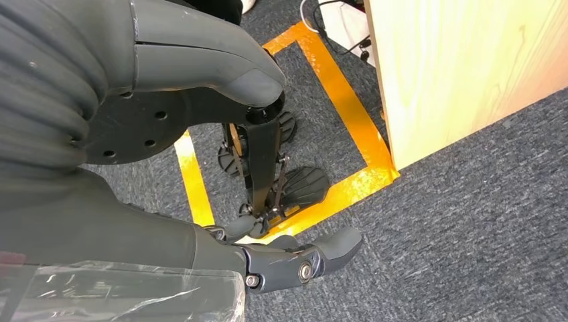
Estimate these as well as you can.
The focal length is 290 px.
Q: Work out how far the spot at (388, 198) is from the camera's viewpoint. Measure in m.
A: roughly 0.768m
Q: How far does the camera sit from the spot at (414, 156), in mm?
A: roughly 739mm
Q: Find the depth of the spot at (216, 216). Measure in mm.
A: roughly 968mm
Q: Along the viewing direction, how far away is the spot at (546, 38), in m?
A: roughly 0.482m
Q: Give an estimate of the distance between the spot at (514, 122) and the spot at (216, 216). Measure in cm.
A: roughly 88.9cm
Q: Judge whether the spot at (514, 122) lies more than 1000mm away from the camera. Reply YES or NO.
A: NO
